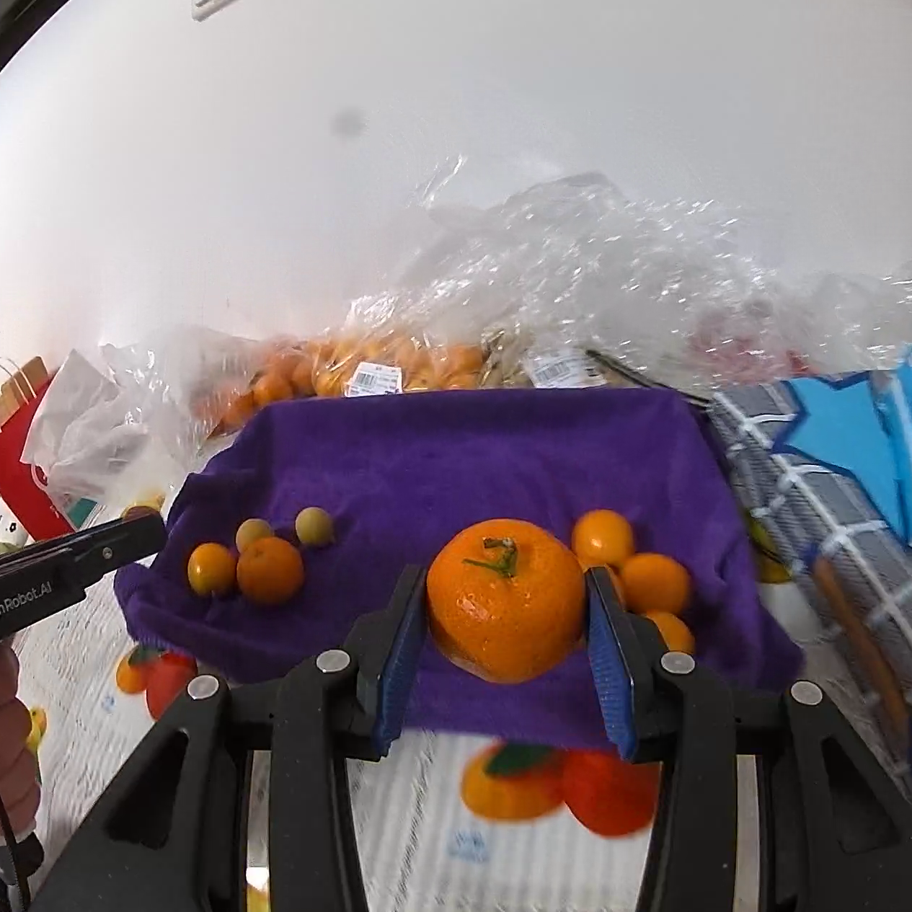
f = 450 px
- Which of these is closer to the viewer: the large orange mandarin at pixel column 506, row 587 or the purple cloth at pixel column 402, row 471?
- The large orange mandarin
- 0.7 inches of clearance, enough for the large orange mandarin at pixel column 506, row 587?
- No
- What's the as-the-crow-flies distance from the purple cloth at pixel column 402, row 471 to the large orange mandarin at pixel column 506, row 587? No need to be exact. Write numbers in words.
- Eight inches
